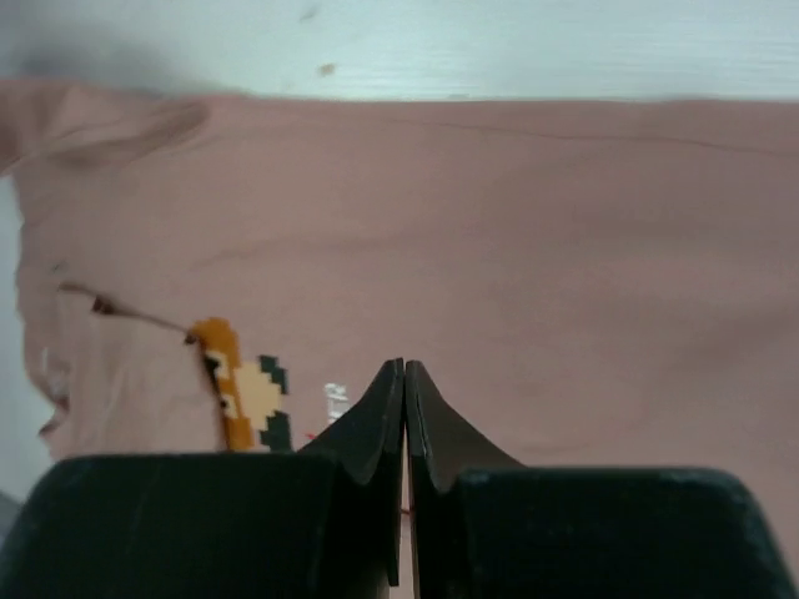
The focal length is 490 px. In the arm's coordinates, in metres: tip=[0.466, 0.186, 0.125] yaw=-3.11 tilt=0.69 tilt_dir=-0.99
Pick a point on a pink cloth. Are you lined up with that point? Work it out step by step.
Pink cloth: at (583, 262)
Spot straight below the gripper: (494, 281)
Offset right in the image ≈ 0.041 m
Offset up in the image ≈ 0.015 m
Image right, in the arm's axes = (cos(yaw), sin(yaw)) = (cos(-3.11), sin(-3.11)) = (-1.000, -0.032)
Image up, in the arm's axes = (-sin(yaw), cos(yaw)) = (0.032, -1.000)
Move = offset right × image right + offset up × image up = 0.041 × (-1.000, -0.032) + 0.015 × (0.032, -1.000) = (-0.041, -0.016) m
Target = tip + move = (0.466, 0.186) + (-0.041, -0.016) = (0.425, 0.170) m
Length of the move = √((-0.041)² + (-0.016)²) = 0.044 m
Lined up (within 0.02 m)? 0.044 ≥ 0.02, so no
